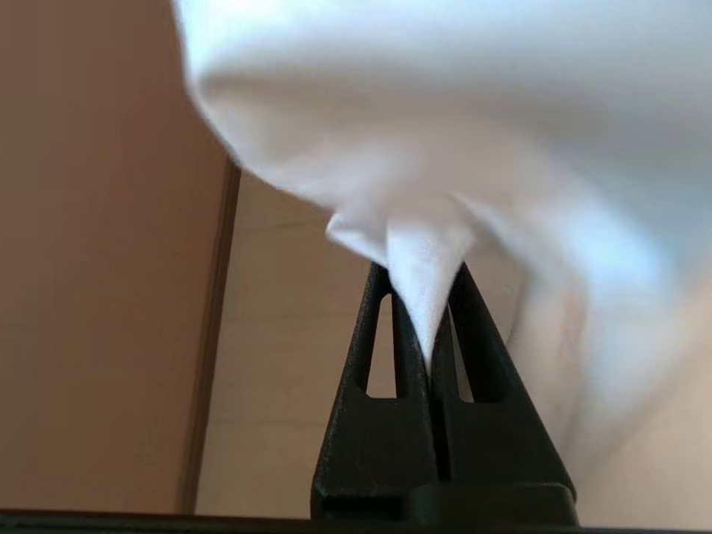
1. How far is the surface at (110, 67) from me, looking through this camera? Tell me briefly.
The distance between the lens and the surface at (110, 67) is 32.1 inches.
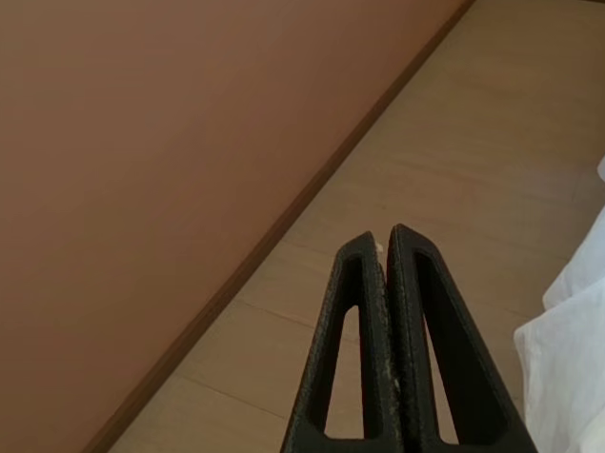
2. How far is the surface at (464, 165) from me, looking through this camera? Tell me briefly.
The distance between the lens and the surface at (464, 165) is 62.0 inches.
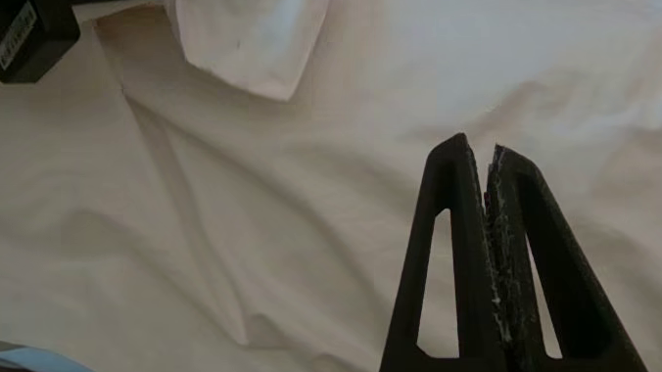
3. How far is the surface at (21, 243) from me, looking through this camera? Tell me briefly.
The distance between the lens and the surface at (21, 243) is 14.4 inches.
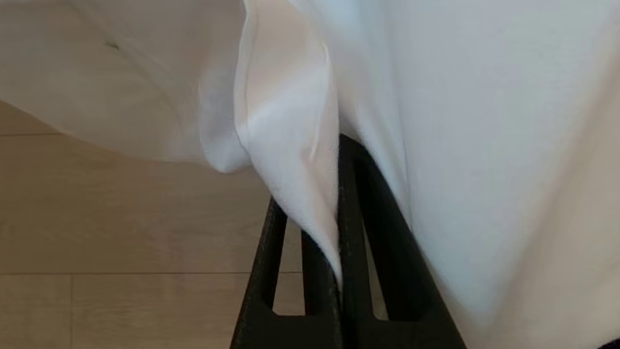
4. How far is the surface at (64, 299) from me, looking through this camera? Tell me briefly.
The distance between the lens and the surface at (64, 299) is 28.6 inches.
